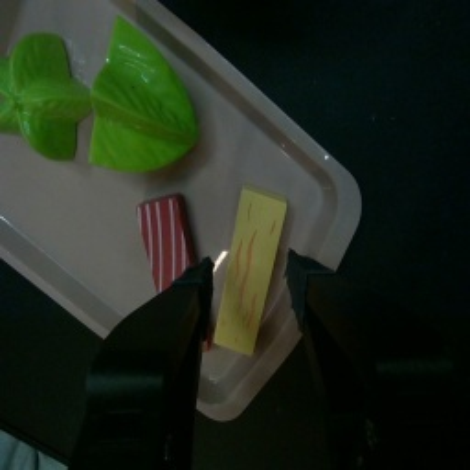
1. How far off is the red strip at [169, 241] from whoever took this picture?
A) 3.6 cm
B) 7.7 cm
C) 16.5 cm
C)
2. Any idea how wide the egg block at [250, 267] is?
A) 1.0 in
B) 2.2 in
A)
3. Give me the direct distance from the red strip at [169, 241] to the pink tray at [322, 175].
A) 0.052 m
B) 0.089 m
B)
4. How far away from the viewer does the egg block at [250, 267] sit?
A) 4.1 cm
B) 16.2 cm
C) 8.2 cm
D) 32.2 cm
B)
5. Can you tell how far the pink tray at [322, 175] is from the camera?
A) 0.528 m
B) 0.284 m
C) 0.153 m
C)
